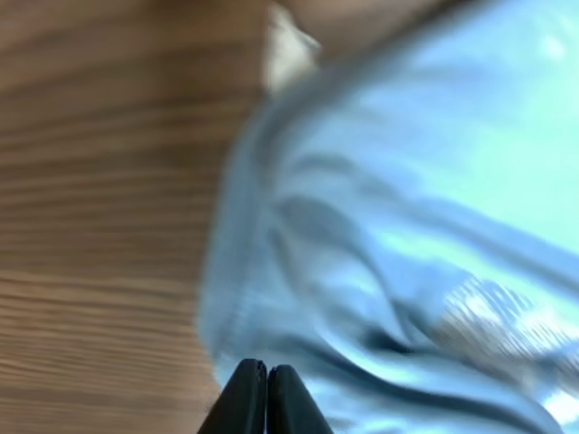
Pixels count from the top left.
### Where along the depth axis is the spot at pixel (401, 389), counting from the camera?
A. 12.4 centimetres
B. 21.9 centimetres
B

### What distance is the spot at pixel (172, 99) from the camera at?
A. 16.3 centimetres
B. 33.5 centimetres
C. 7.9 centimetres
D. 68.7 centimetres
A

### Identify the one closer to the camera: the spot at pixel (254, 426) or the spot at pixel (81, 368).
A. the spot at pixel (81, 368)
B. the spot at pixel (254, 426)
B

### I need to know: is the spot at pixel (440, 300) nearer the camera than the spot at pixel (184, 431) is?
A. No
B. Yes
B

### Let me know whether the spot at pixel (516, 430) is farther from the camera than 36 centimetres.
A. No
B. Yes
A

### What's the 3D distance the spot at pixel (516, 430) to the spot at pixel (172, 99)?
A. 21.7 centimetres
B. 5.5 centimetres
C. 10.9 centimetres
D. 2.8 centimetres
A

